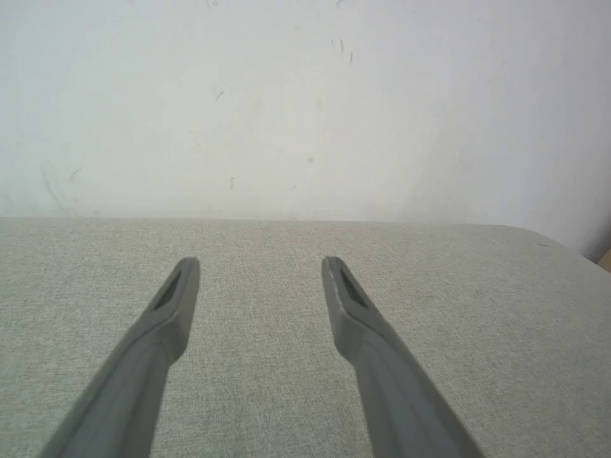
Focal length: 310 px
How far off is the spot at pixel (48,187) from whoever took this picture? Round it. 40 cm
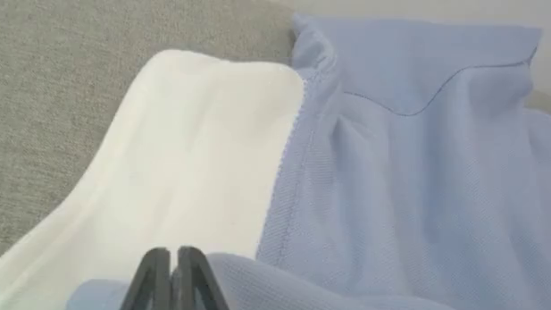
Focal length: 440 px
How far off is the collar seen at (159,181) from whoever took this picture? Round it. 17 cm
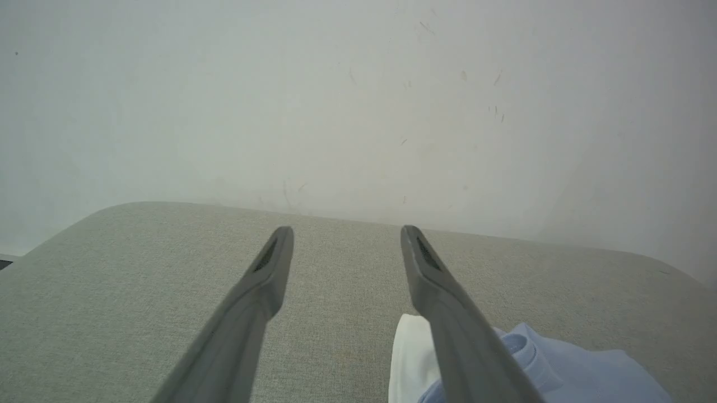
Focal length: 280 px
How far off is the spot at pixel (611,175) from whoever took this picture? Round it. 58 cm
